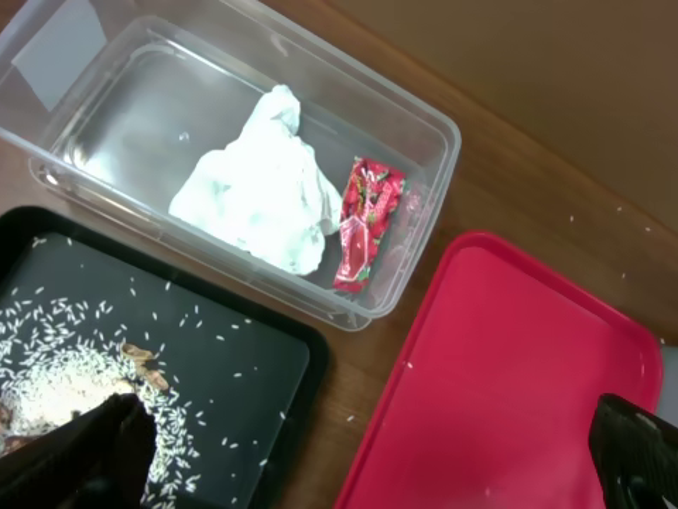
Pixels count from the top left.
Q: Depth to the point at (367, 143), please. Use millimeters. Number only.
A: 471
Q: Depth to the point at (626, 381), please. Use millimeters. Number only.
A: 491
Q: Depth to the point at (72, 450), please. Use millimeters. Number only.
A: 75
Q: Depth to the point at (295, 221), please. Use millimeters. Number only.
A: 398
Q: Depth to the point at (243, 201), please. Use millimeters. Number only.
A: 400
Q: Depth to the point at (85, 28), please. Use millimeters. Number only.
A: 378
